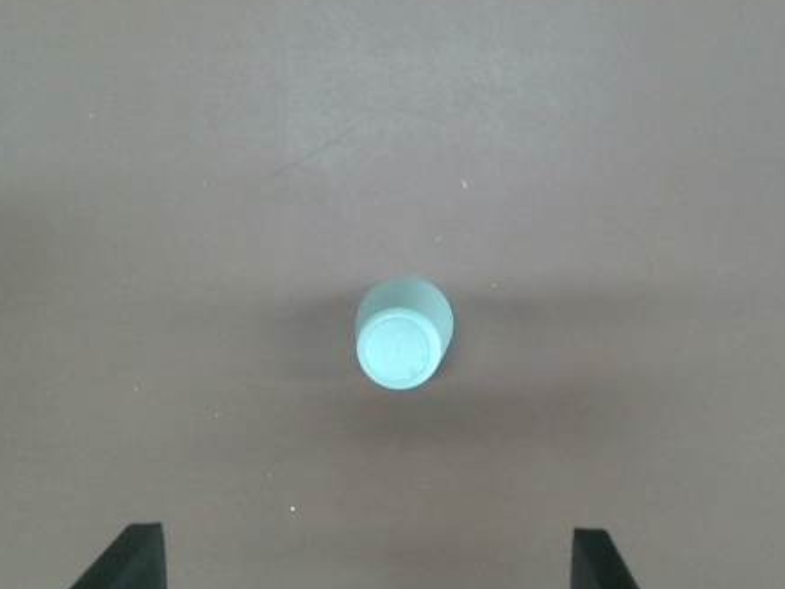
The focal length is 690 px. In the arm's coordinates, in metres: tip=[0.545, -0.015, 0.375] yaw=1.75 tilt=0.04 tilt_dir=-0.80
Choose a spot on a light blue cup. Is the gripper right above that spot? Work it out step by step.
Light blue cup: at (404, 325)
Where the gripper would land: (415, 323)
Gap right in the image: about -0.007 m
Gap up in the image: about -0.002 m
Image right, in the arm's axes = (cos(yaw), sin(yaw)) = (cos(1.75), sin(1.75)) = (-0.178, 0.984)
Image up, in the arm's axes = (-sin(yaw), cos(yaw)) = (-0.984, -0.178)
Move = gap right * image right + gap up * image up = -0.007 * (-0.178, 0.984) + (-0.002) * (-0.984, -0.178) = (0.003, -0.007) m
New position = tip + move = (0.545, -0.015) + (0.003, -0.007) = (0.548, -0.022) m
Distance to move = sqrt(0.003^2 + (-0.007)^2) = 0.008 m
Lined up (within 0.02 m)? 0.008 < 0.02, so yes
